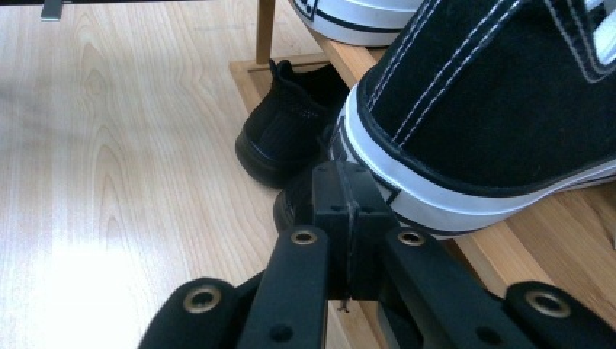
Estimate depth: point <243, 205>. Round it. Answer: Roughly 13in.
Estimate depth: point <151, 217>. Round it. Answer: Roughly 12in.
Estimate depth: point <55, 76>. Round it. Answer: Roughly 15in.
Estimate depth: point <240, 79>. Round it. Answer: Roughly 16in.
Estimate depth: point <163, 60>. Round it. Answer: Roughly 17in.
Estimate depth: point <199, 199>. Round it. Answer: Roughly 13in.
